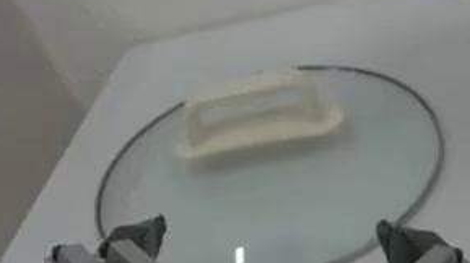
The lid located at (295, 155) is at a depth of 43.4 cm.
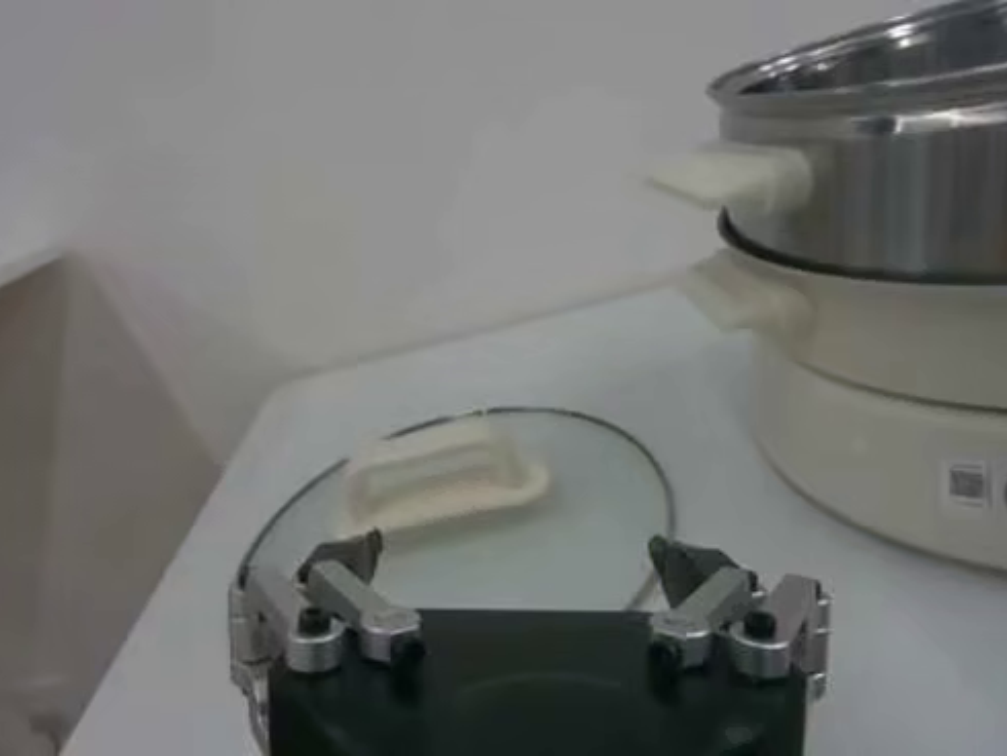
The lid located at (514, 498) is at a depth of 40.3 cm.
